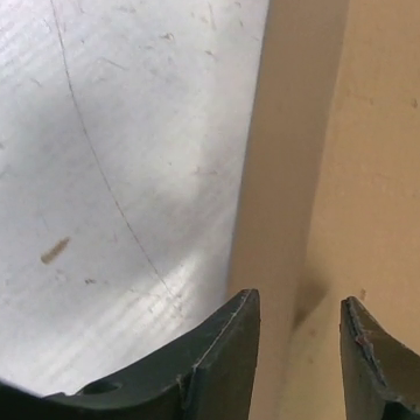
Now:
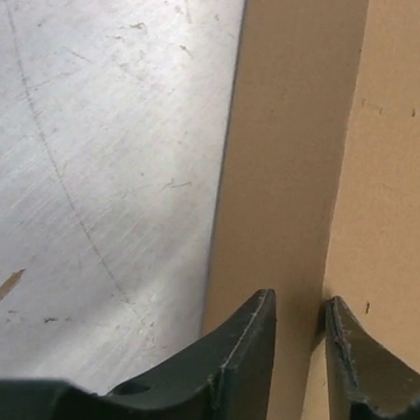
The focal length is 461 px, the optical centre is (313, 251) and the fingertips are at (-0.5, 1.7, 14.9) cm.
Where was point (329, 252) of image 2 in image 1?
[311, 235]
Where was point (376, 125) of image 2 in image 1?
[366, 115]
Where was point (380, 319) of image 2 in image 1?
[381, 309]
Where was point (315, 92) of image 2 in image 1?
[311, 86]
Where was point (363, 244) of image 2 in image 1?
[353, 231]
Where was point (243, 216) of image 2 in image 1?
[257, 202]
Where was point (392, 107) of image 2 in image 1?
[386, 98]
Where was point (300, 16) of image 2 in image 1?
[305, 17]
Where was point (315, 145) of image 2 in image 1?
[309, 135]
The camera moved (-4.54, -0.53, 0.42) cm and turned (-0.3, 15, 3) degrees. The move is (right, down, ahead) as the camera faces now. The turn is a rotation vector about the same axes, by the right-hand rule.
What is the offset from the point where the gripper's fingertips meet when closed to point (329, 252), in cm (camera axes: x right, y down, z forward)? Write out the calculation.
In image 1: (311, 235)
Lens distortion: small
Without the rotation = (311, 235) rotated by (0.3, -15, -3) degrees = (186, 235)
Disparity in x = 186 - 329 = -143 px
Pixels from centre = 186 - 313 = -127 px
Depth = (focal length * move right - pixels from centre * move ahead) / disparity = (461 * (-4.54) - (-127) * 0.42) / (-143) = (-2092.94 - (-53.34)) / (-143) = -2039.6 / (-143) = 14.3 cm
Right of the camera = (x - centre x) * depth / focal length = (329 - 313) * 14.3 / 461 = 0.5 cm
Down from the camera = (y - centre y) * depth / focal length = (252 - 251) * 14.3 / 461 = 0.0 cm
Offset = (right, down, depth) - fingertips = (0.5, 0.0, 14.3) - (-0.5, 1.7, 14.9) = (1.0, -1.7, -0.6) cm
Would the fingertips close on that exact spot? maybe
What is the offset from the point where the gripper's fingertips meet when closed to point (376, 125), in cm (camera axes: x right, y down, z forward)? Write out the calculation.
In image 1: (366, 115)
Lens distortion: small
Without the rotation = (366, 115) rotated by (0.3, -15, -3) degrees = (237, 112)
Disparity in x = 237 - 376 = -139 px
Pixels from centre = 237 - 313 = -76 px
Depth = (focal length * move right - pixels from centre * move ahead) / disparity = (461 * (-4.54) - (-76) * 0.42) / (-139) = (-2092.94 - (-31.92)) / (-139) = -2061.02 / (-139) = 14.8 cm
Right of the camera = (x - centre x) * depth / focal length = (376 - 313) * 14.8 / 461 = 2.0 cm
Down from the camera = (y - centre y) * depth / focal length = (125 - 251) * 14.8 / 461 = -4.0 cm
Offset = (right, down, depth) - fingertips = (2.0, -4.0, 14.8) - (-0.5, 1.7, 14.9) = (2.5, -5.7, -0.1) cm
Would the fingertips close on that exact spot? no
